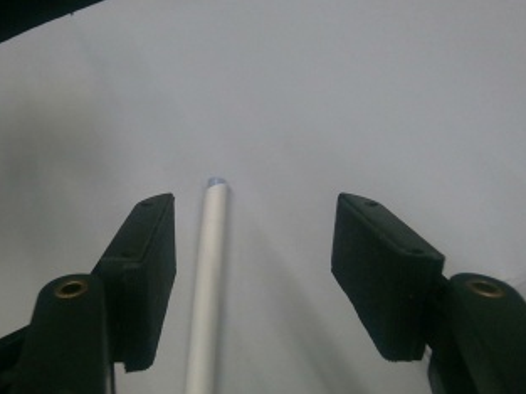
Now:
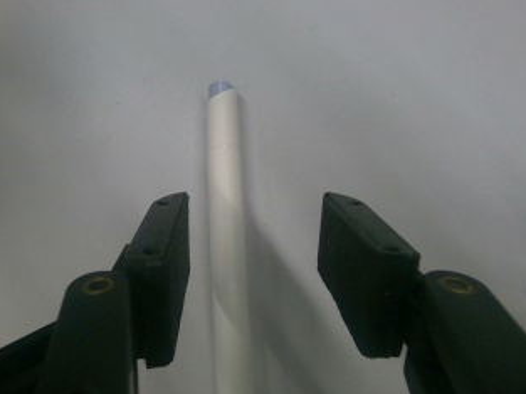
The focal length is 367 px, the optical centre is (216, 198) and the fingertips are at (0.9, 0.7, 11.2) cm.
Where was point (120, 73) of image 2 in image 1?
[148, 163]
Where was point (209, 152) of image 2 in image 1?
[202, 225]
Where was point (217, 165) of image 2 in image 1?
[207, 234]
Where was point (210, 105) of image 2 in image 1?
[208, 192]
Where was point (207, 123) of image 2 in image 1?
[204, 205]
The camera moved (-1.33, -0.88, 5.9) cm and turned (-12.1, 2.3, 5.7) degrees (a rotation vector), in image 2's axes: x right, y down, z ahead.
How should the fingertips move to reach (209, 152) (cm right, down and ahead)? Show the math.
Match in image 1: (202, 225)
Lens distortion: small
Corrected for the turn = (202, 225) rotated by (12.1, -2.3, -5.7) degrees = (186, 149)
Shift in x = 186 - 209 = -23 px
Pixels from centre = 186 - 216 = -30 px
Depth = (focal length × move right - pixels from centre × move ahead) / shift = (367 × (-1.33) - (-30) × 5.9) / (-23) = (-488.11 - (-177)) / (-23) = -311.11 / (-23) = 13.5 cm
Right of the camera = (x - centre x) × depth / focal length = (209 - 216) × 13.5 / 367 = -0.3 cm
Down from the camera = (y - centre y) × depth / focal length = (152 - 198) × 13.5 / 367 = -1.7 cm
Offset = (right, down, depth) - fingertips = (-0.3, -1.7, 13.5) - (0.9, 0.7, 11.2) = (-1.2, -2.4, 2.3) cm
Is that point where the fingertips would close? no
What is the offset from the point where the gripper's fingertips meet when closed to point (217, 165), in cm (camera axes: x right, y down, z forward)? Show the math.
Match in image 1: (207, 234)
Lens distortion: small
Corrected for the turn = (207, 234) rotated by (12.1, -2.3, -5.7) degrees = (192, 158)
Shift in x = 192 - 217 = -25 px
Pixels from centre = 192 - 216 = -24 px
Depth = (focal length × move right - pixels from centre × move ahead) / shift = (367 × (-1.33) - (-24) × 5.9) / (-25) = (-488.11 - (-141.6)) / (-25) = -346.51 / (-25) = 13.9 cm
Right of the camera = (x - centre x) × depth / focal length = (217 - 216) × 13.9 / 367 = 0.0 cm
Down from the camera = (y - centre y) × depth / focal length = (165 - 198) × 13.9 / 367 = -1.2 cm
Offset = (right, down, depth) - fingertips = (0.0, -1.2, 13.9) - (0.9, 0.7, 11.2) = (-0.9, -1.9, 2.7) cm
Is that point where the fingertips would close? no
